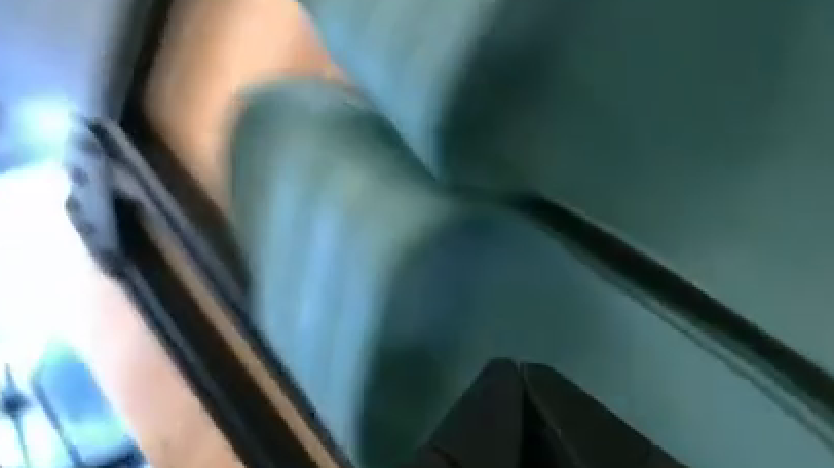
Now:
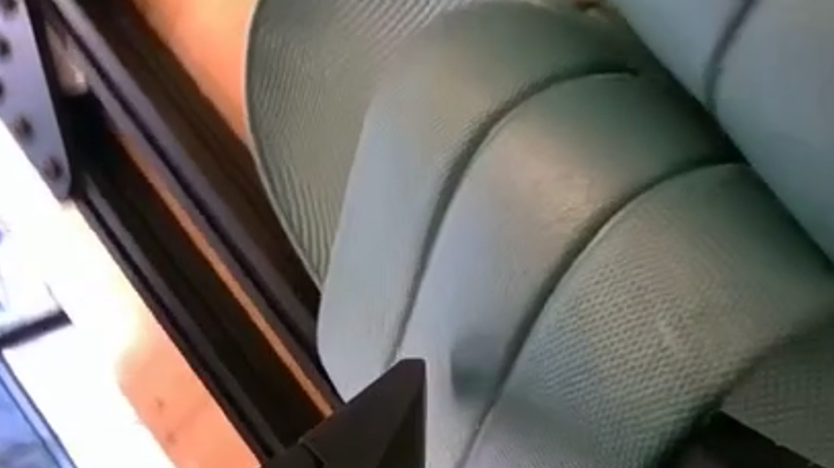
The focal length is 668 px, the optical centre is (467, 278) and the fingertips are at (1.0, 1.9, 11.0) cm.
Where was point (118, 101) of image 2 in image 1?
[151, 200]
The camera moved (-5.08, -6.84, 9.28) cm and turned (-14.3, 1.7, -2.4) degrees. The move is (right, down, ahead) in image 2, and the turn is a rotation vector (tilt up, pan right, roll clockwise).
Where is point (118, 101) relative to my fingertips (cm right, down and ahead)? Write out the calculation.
Match in image 1: (151, 200)
Lens distortion: small
Corrected for the turn = (151, 200) rotated by (14.3, -1.7, 2.4) degrees = (112, 4)
Parallax in y = 4 - 101 = -97 px
Pixels from centre = 4 - 278 = -274 px
Depth = (focal length · move down - pixels from centre · move ahead) / parallax = (668 · (-6.84) - (-274) · 9.28) / (-97) = (-4569.12 - (-2542.72)) / (-97) = -2026.4 / (-97) = 20.9 cm
Right of the camera = (x - centre x) · depth / focal length = (118 - 467) · 20.9 / 668 = -10.9 cm
Down from the camera = (y - centre y) · depth / focal length = (101 - 278) · 20.9 / 668 = -5.5 cm
Offset = (right, down, depth) - fingertips = (-10.9, -5.5, 20.9) - (1.0, 1.9, 11.0) = (-11.9, -7.4, 9.9) cm
Between the fingers? no
